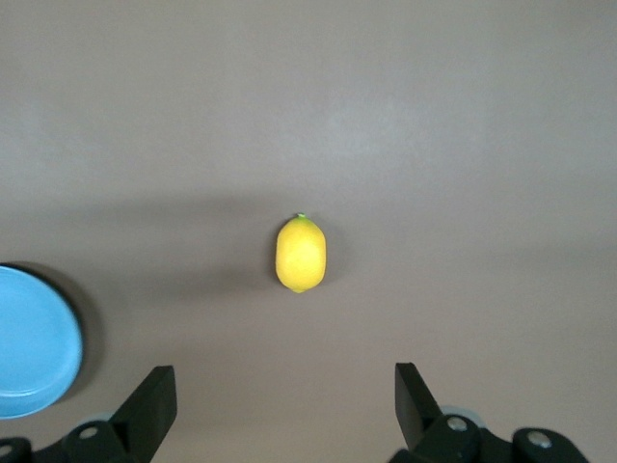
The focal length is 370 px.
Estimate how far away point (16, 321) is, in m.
0.46
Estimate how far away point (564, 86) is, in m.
0.45
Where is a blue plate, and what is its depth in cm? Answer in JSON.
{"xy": [40, 327], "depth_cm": 46.1}
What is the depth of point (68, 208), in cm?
44.6
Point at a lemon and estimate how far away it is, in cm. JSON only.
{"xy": [301, 241], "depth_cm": 40.5}
